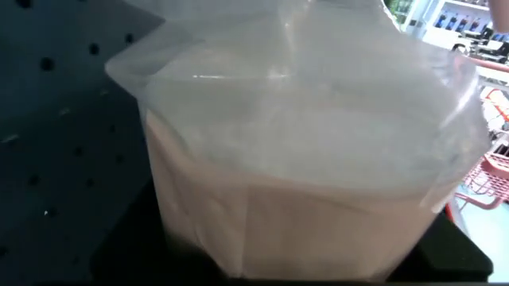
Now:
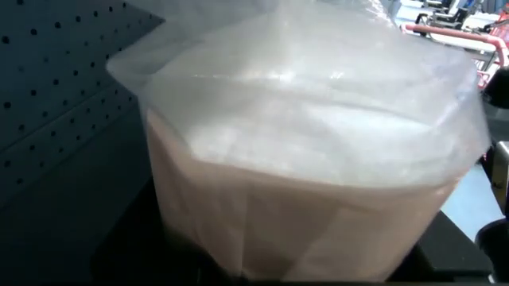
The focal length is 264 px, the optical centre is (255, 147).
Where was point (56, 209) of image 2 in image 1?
out of view
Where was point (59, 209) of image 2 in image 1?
out of view
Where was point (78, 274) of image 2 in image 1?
out of view
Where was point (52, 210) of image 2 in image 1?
out of view
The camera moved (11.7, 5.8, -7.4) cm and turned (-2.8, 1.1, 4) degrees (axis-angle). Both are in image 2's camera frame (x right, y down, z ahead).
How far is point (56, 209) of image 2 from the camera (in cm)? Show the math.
Same point in image 1: out of view, so can't triangulate
Depth by eye ≈ 25.9 cm
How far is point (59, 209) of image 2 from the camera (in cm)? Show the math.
Same point in image 1: out of view, so can't triangulate
Depth by eye ≈ 26.0 cm
